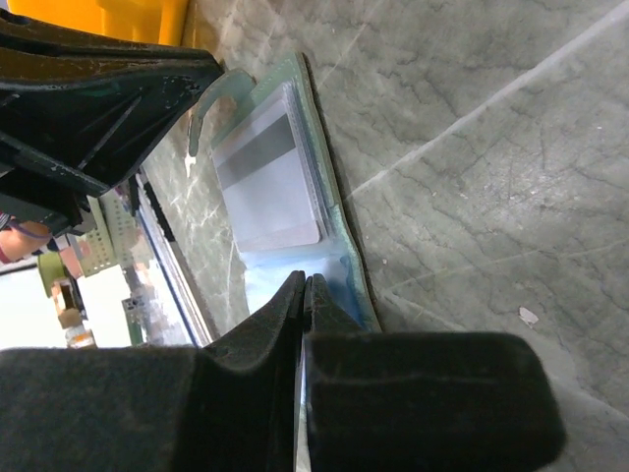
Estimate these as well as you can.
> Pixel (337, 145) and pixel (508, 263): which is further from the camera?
pixel (337, 145)
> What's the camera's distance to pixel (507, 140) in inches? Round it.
3 inches
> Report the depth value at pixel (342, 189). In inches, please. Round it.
5 inches
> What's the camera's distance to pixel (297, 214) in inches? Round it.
6 inches
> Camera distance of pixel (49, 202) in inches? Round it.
7 inches
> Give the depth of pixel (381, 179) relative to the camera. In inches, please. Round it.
5 inches
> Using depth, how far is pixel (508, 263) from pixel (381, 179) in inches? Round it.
2 inches
